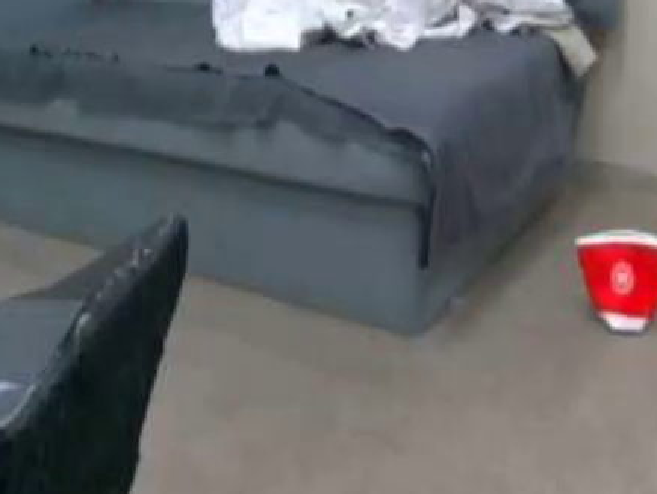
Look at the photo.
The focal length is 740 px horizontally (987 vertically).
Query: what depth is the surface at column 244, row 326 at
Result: Maybe 1.144 metres.
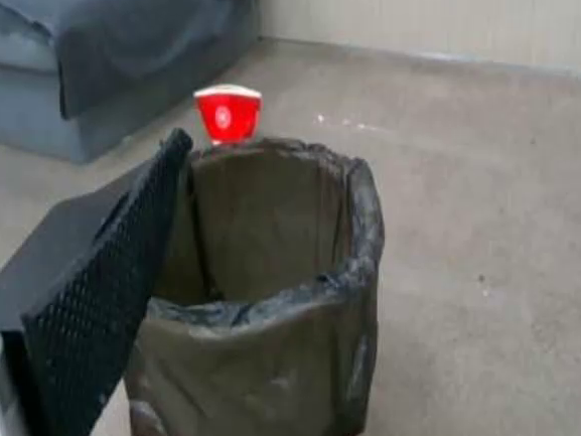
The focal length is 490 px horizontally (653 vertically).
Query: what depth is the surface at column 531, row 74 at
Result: Maybe 1.336 metres.
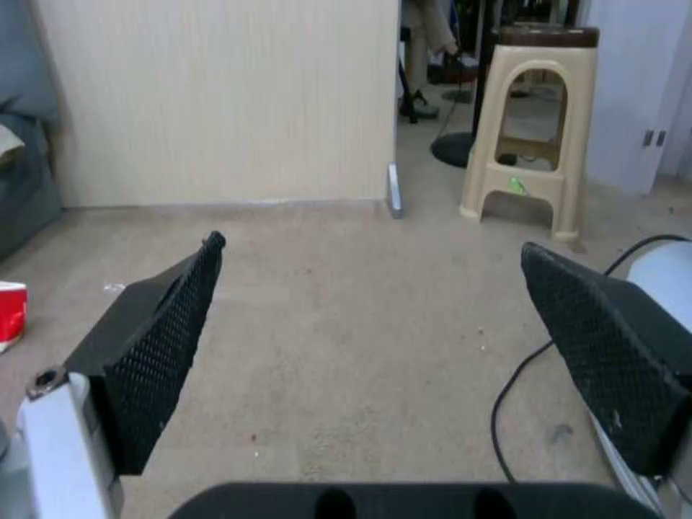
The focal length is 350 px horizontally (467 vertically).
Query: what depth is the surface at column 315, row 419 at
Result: Maybe 0.620 metres.
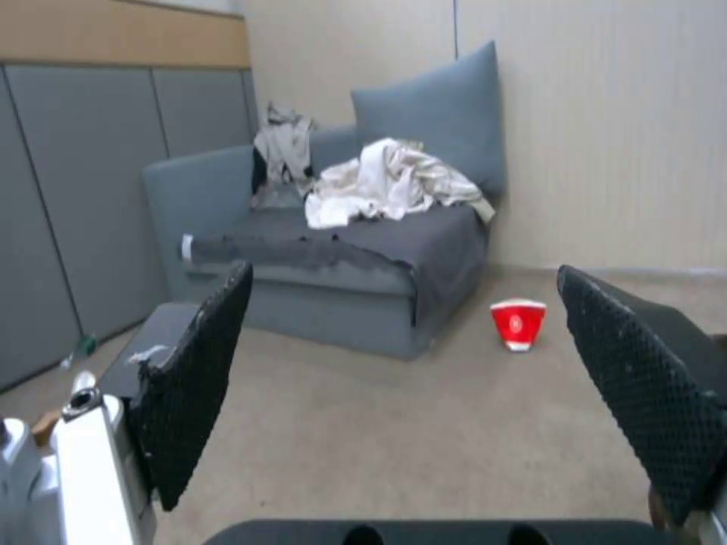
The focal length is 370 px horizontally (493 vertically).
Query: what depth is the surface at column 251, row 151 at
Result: Maybe 1.990 metres.
